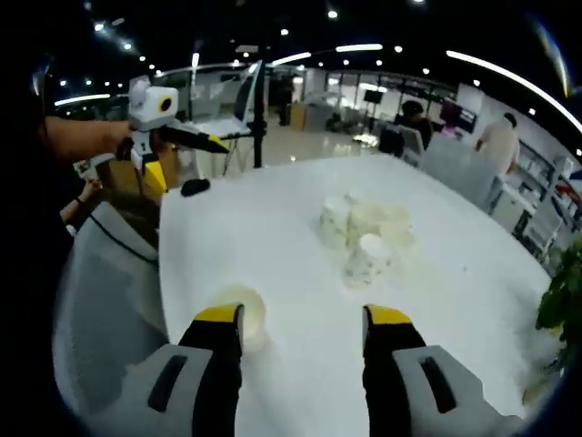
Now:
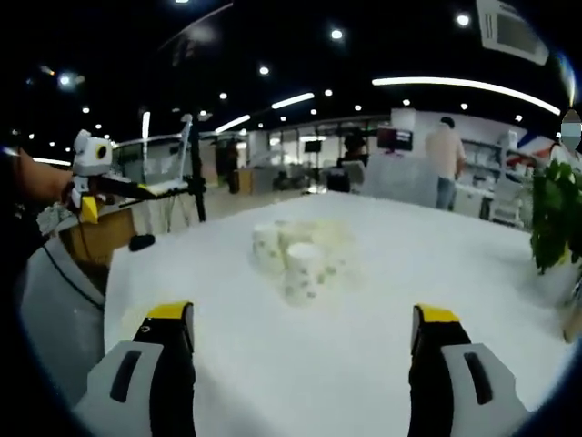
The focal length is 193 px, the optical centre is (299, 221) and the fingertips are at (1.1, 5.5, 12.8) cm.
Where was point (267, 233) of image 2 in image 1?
[338, 212]
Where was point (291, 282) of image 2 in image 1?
[353, 267]
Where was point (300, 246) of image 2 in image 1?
[370, 238]
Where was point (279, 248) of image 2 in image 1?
[346, 228]
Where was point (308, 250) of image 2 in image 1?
[378, 247]
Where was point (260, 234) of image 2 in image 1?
[330, 212]
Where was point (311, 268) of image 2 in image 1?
[377, 263]
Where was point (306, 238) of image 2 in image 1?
[375, 227]
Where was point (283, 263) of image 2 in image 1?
[346, 243]
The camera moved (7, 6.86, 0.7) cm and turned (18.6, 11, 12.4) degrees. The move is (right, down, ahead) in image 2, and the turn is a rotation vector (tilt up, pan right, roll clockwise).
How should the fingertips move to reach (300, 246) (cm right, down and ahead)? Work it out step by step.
Same point in image 1: (370, 238)
Lens distortion: small
Without the rotation = (370, 238) rotated by (-18.6, -11, -12.4) degrees = (343, 290)
Parallax in y = 290 - 246 = 44 px
Pixels from centre = 290 - 221 = 69 px
Depth = (focal length · move down - pixels from centre · move ahead) / parallax = (193 · 6.86 - 69 · 0.7) / 44 = (1323.98 - 48.3) / 44 = 1275.68 / 44 = 29.0 cm
Right of the camera = (x - centre x) · depth / focal length = (300 - 299) · 29.0 / 193 = 0.2 cm
Down from the camera = (y - centre y) · depth / focal length = (246 - 221) · 29.0 / 193 = 3.8 cm
Offset = (right, down, depth) - fingertips = (0.2, 3.8, 29.0) - (1.1, 5.5, 12.8) = (-0.9, -1.7, 16.2) cm
If I closed now, would that point be between the fingertips? no
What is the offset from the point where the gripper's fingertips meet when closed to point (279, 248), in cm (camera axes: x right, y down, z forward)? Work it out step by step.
Same point in image 1: (346, 228)
Lens distortion: small
Without the rotation = (346, 228) rotated by (-18.6, -11, -12.4) degrees = (317, 285)
Parallax in x = 317 - 279 = 38 px
Pixels from centre = 317 - 299 = 18 px
Depth = (focal length · move right - pixels from centre · move ahead) / parallax = (193 · 7 - 18 · 0.7) / 38 = (1351 - 12.6) / 38 = 1338.4 / 38 = 35.2 cm
Right of the camera = (x - centre x) · depth / focal length = (279 - 299) · 35.2 / 193 = -3.6 cm
Down from the camera = (y - centre y) · depth / focal length = (248 - 221) · 35.2 / 193 = 4.9 cm
Offset = (right, down, depth) - fingertips = (-3.6, 4.9, 35.2) - (1.1, 5.5, 12.8) = (-4.7, -0.6, 22.4) cm
If I closed now, would that point be between the fingertips? no
